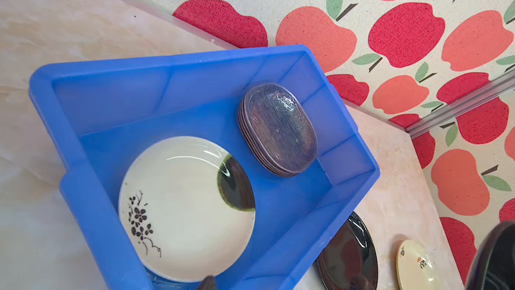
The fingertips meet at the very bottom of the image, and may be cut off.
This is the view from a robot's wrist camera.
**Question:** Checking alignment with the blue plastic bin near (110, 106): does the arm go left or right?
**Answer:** From what I can see, left.

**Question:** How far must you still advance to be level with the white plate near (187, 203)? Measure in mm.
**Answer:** 168 millimetres.

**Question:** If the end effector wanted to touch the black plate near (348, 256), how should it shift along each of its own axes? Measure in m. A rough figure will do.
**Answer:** In the tool frame, the offset from the fingertips to the black plate near (348, 256) is 0.11 metres to the right, 0.26 metres down and 0.23 metres forward.

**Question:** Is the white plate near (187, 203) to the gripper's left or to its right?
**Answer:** I'd say left.

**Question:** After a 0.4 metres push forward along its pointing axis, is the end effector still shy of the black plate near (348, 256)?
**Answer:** no

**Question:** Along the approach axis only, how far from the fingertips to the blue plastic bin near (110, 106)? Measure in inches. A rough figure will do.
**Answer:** About 7 inches.

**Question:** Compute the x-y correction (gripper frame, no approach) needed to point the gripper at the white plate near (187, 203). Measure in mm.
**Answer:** Move 110 millimetres to the left and 98 millimetres down.

